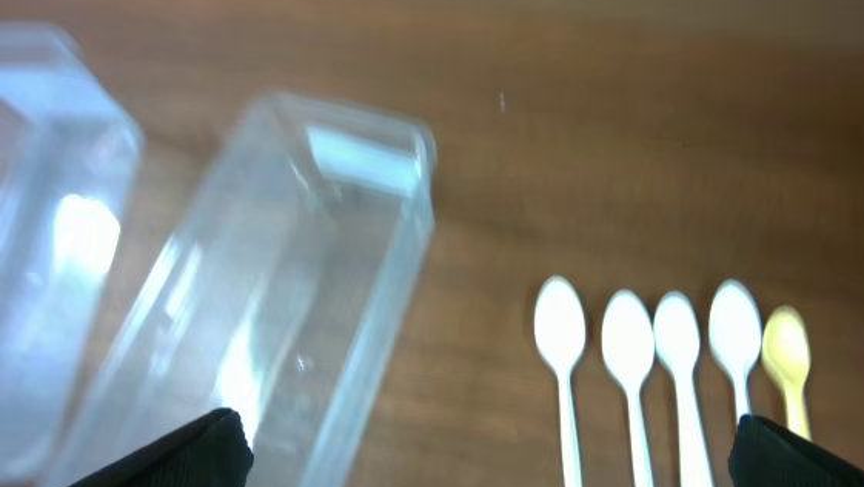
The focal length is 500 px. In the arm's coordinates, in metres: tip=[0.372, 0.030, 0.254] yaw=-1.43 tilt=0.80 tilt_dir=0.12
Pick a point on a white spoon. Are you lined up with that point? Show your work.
White spoon: pixel (627, 336)
Going straight down, the gripper lands at: (480, 443)
Error right in the image ≈ 0.106 m
Error up in the image ≈ 0.073 m
Image right, in the arm's axes = (cos(yaw), sin(yaw)) = (cos(-1.43), sin(-1.43)) = (0.140, -0.990)
Image up, in the arm's axes = (-sin(yaw), cos(yaw)) = (0.990, 0.140)
Move = error right × image right + error up × image up = 0.106 × (0.140, -0.990) + 0.073 × (0.990, 0.140) = (0.087, -0.095) m
Goal = tip + move = (0.372, 0.030) + (0.087, -0.095) = (0.459, -0.065) m
Distance to move = √(0.087² + (-0.095)²) = 0.129 m
Lined up (within 0.02 m)? 0.129 ≥ 0.02, so no
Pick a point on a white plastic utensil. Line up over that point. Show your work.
White plastic utensil: pixel (733, 316)
Going straight down, the gripper lands at: (480, 443)
Error right in the image ≈ 0.185 m
Error up in the image ≈ 0.087 m
Image right, in the arm's axes = (cos(yaw), sin(yaw)) = (cos(-1.43), sin(-1.43)) = (0.140, -0.990)
Image up, in the arm's axes = (-sin(yaw), cos(yaw)) = (0.990, 0.140)
Move = error right × image right + error up × image up = 0.185 × (0.140, -0.990) + 0.087 × (0.990, 0.140) = (0.112, -0.171) m
Goal = tip + move = (0.372, 0.030) + (0.112, -0.171) = (0.484, -0.141) m
Distance to move = √(0.112² + (-0.171)²) = 0.204 m
Lined up to begin with (within 0.02 m)? 0.204 ≥ 0.02, so no
